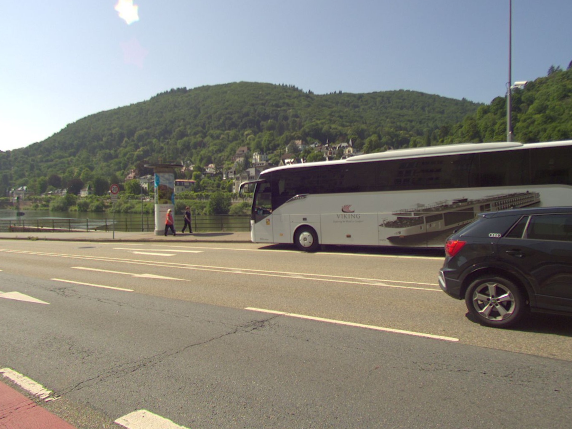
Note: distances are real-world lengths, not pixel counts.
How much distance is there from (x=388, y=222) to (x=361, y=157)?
2.53m

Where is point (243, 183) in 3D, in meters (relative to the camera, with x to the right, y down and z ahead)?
(-1.82, -1.28, 17.96)

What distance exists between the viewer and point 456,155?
14.2 meters

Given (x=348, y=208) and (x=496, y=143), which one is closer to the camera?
(x=496, y=143)

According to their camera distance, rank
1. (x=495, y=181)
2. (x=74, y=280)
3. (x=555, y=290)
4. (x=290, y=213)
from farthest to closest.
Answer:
(x=290, y=213) → (x=495, y=181) → (x=74, y=280) → (x=555, y=290)

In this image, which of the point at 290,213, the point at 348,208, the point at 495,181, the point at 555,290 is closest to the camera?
the point at 555,290

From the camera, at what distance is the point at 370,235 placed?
15.6 metres

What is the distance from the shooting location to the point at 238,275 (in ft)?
34.0

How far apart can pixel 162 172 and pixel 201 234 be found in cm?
450

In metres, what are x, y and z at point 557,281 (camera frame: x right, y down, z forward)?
(3.18, 0.77, 5.21)

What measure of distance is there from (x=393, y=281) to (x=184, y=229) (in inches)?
755

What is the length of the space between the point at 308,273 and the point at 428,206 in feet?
19.3

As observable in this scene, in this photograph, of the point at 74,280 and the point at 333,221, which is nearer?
the point at 74,280

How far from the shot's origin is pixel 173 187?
25629 millimetres

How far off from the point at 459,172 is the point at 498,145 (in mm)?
1350

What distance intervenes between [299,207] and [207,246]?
20.2ft

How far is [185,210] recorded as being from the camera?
2622 centimetres

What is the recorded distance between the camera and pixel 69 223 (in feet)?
104

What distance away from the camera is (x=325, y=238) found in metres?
16.5

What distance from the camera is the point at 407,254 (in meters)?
15.6

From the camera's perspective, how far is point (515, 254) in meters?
5.47

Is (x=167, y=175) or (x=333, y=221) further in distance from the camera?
(x=167, y=175)

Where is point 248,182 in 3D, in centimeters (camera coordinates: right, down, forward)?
(-161, -134, 1794)
